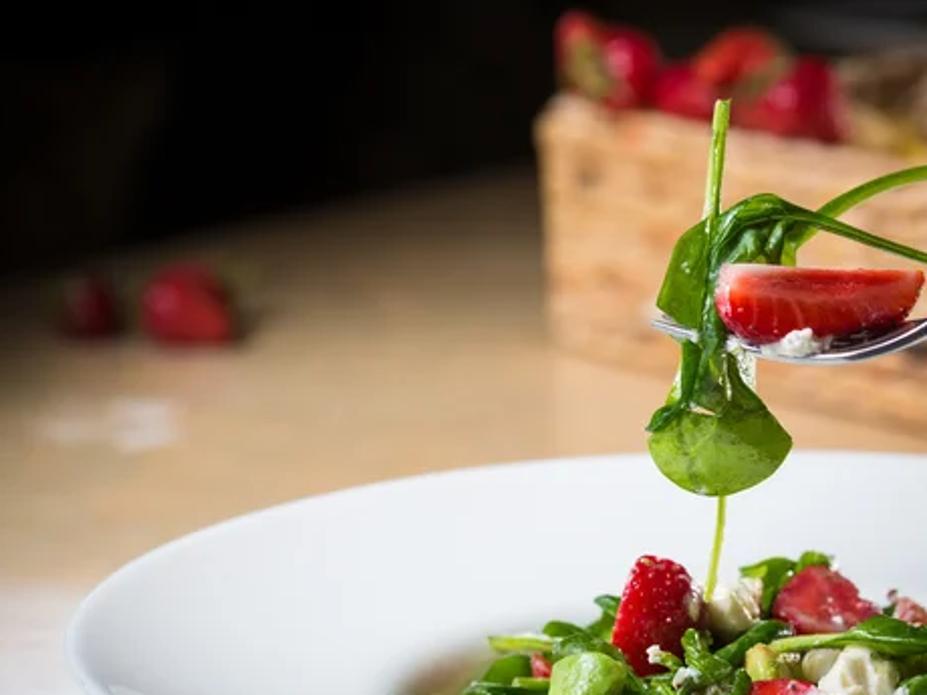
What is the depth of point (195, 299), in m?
1.030
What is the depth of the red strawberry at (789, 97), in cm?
94.0
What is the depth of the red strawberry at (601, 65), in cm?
98.0
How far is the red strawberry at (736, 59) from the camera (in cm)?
101.2
